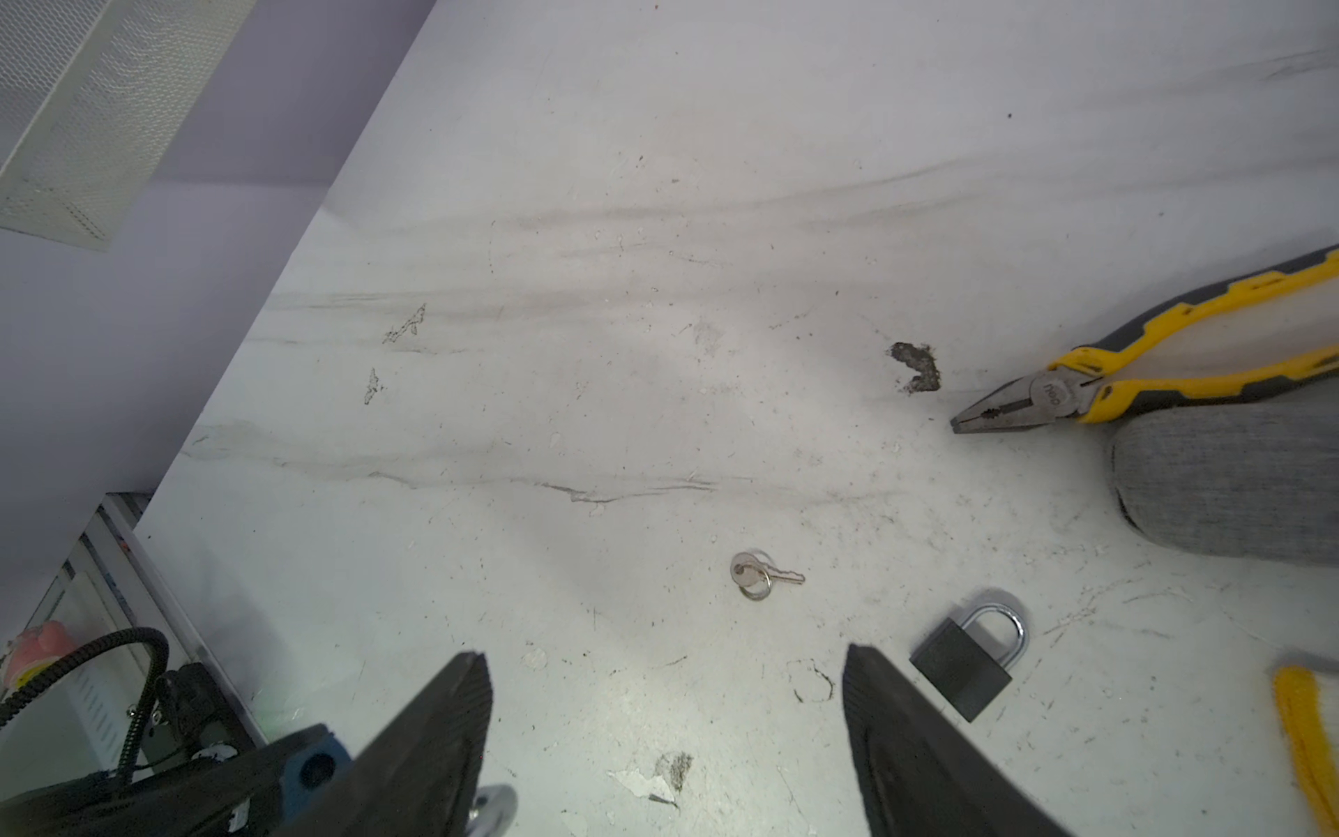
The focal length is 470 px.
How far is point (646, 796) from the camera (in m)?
0.258
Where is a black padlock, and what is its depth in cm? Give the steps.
Position in the image: (955, 664)
Edge pixels: (939, 691), (1015, 612)
Span in pixels = √((1015 - 939)² + (691 - 612)²) = 110 px
True span ≈ 5.1 cm
Distance from the camera = focal length · true span / span in pixels = 470 · 5.1 / 110 = 21.8 cm
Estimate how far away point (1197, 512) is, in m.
0.188
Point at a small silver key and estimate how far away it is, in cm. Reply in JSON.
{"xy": [750, 568], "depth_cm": 26.5}
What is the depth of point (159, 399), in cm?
45.4
